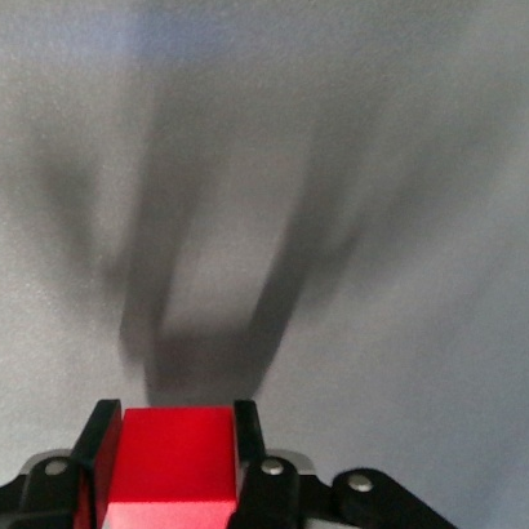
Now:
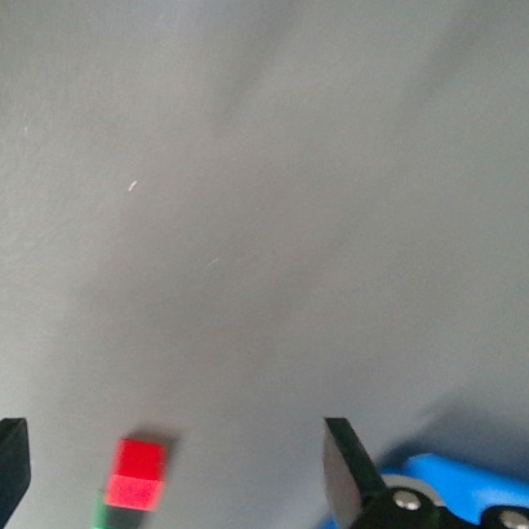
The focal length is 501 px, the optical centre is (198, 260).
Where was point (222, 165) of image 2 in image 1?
out of view
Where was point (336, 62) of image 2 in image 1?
out of view
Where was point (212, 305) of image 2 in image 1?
[254, 49]
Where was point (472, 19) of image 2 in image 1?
out of view
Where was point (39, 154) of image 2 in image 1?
out of view
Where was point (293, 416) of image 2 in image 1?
[504, 311]
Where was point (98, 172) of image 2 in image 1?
out of view
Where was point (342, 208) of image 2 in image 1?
out of view
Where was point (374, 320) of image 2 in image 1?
out of view
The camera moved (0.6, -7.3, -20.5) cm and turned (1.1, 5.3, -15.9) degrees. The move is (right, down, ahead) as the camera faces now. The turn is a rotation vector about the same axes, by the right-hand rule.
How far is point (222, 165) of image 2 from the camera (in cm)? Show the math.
In image 1: out of view, so can't triangulate
Depth by eye ≈ 27.8 cm
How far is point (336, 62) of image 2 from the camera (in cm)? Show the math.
In image 1: out of view, so can't triangulate
Depth by eye ≈ 25.2 cm
